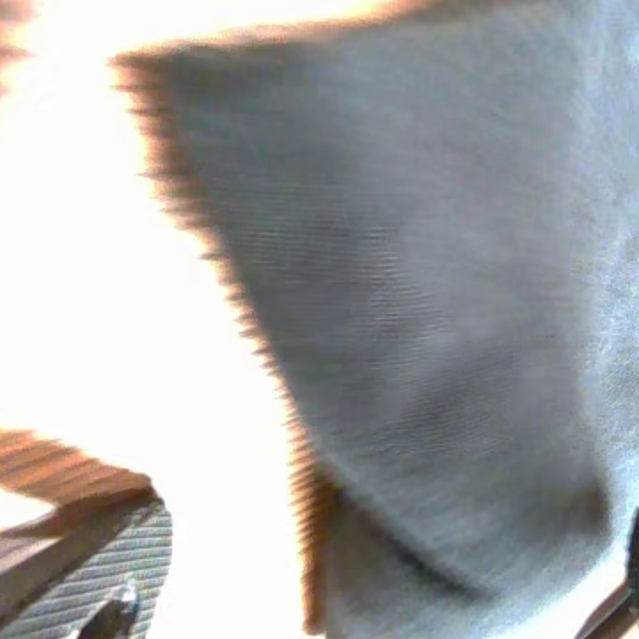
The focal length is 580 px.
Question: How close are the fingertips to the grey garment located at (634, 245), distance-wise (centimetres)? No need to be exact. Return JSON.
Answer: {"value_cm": 8}

